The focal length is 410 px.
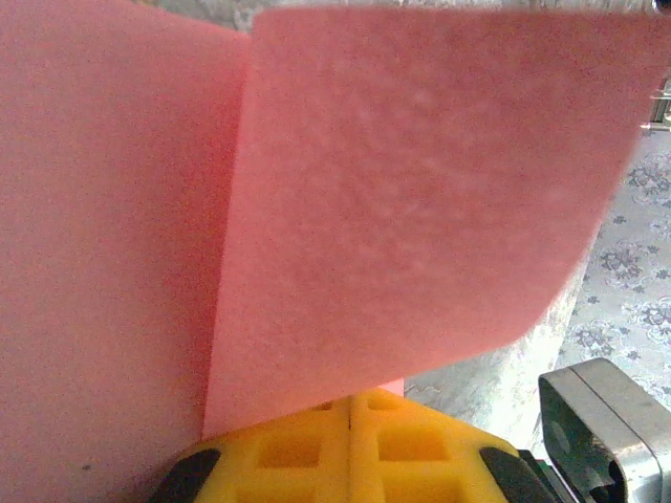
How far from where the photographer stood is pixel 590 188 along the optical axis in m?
0.05

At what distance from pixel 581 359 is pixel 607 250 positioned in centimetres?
16.3

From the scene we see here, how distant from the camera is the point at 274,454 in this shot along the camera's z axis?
6.7 cm

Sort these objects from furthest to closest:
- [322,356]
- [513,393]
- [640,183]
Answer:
[640,183] → [513,393] → [322,356]

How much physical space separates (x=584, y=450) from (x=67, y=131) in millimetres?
148

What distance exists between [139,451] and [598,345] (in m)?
0.66

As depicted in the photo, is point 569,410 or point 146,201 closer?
point 146,201

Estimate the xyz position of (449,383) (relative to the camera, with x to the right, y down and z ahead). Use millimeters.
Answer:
(45, 54, 169)

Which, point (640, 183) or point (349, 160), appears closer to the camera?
point (349, 160)

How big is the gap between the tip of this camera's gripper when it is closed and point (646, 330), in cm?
61.3

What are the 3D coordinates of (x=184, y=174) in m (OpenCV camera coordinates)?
(-0.020, -0.010, 0.051)

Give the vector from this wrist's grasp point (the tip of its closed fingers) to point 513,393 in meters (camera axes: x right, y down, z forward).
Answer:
(0.132, 0.074, 0.223)

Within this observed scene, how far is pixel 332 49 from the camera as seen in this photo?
0.04 metres

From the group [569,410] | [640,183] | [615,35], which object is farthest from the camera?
[640,183]

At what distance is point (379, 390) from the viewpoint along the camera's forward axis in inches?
3.27

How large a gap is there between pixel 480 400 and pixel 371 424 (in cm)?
18.3

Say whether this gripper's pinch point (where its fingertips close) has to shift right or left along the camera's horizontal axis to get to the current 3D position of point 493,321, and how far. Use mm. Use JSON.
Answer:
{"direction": "right", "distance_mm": 20}

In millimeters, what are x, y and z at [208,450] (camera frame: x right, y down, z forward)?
(-21, 31, 63)

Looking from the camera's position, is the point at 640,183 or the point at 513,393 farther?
the point at 640,183

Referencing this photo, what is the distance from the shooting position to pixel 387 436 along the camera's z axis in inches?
2.72

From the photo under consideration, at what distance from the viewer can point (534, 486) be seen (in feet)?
0.17

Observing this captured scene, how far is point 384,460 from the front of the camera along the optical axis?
2.60 inches

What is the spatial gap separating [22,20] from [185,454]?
58mm

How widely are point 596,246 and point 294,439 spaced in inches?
24.62

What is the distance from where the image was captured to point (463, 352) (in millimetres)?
61

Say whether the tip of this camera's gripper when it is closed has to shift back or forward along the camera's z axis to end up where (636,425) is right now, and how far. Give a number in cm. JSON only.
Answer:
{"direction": "forward", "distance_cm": 1.9}

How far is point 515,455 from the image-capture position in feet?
0.20
